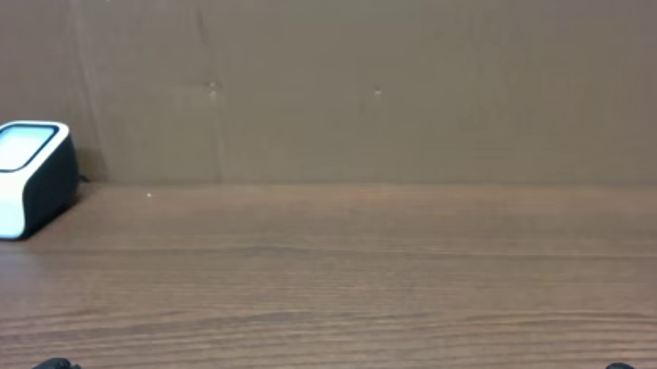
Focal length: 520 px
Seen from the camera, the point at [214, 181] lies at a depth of 657 millimetres.
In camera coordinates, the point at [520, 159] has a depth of 616 millimetres.
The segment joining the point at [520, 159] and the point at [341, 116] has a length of 223 millimetres.
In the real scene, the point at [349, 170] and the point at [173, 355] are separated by 333 millimetres, point to point.
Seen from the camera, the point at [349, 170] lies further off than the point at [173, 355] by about 270 millimetres.
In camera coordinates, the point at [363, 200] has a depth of 597 millimetres.
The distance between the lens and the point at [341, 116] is 611 millimetres.
